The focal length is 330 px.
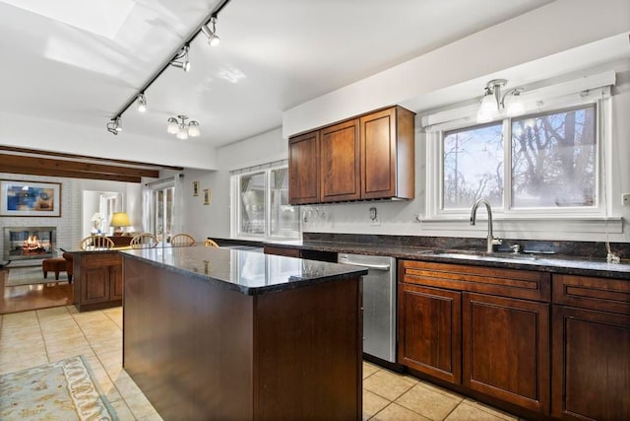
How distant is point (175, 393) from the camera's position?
176cm

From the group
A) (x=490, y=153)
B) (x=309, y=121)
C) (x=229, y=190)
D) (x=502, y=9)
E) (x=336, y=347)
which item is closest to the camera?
(x=336, y=347)

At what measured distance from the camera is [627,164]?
79.0 inches

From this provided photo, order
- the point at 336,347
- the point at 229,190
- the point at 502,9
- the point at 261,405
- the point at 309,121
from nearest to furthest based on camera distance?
the point at 261,405, the point at 336,347, the point at 502,9, the point at 309,121, the point at 229,190

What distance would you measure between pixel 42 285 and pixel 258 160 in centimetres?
441

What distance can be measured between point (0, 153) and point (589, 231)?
308 inches

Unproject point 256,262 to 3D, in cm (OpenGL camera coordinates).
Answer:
(-31, -28, -176)

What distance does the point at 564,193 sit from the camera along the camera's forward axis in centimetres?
227

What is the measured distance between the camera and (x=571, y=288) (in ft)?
5.56

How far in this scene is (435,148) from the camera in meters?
2.91

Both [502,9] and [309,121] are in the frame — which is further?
[309,121]

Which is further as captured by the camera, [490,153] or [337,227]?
[337,227]

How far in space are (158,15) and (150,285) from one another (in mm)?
1657

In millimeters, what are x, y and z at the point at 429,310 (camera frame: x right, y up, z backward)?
(770, -667, -2240)

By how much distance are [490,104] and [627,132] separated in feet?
2.56

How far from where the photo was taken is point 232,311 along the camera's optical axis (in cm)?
132

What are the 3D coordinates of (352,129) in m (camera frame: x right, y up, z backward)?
(0.35, 0.75, -3.11)

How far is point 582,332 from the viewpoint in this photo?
167 centimetres

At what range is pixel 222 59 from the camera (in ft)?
8.57

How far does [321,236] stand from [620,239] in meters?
2.57

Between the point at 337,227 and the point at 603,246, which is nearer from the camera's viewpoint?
the point at 603,246

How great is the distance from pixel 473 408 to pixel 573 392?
55cm

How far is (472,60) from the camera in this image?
2277 millimetres
